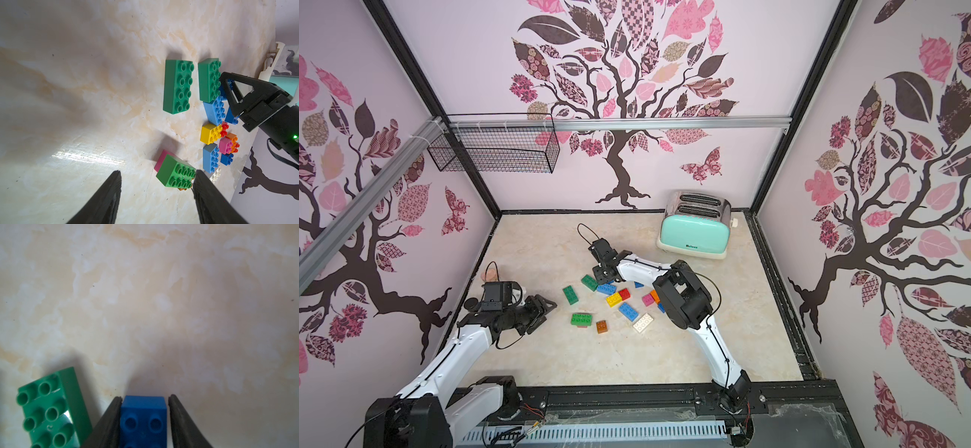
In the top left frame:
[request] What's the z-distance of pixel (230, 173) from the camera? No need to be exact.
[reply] 19 in
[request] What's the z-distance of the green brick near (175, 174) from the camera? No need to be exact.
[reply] 6 in
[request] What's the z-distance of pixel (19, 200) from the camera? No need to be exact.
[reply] 4 in
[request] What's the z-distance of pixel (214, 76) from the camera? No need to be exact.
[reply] 8 in
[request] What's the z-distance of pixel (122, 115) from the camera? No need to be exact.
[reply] 5 in
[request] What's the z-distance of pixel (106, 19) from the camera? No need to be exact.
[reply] 4 in
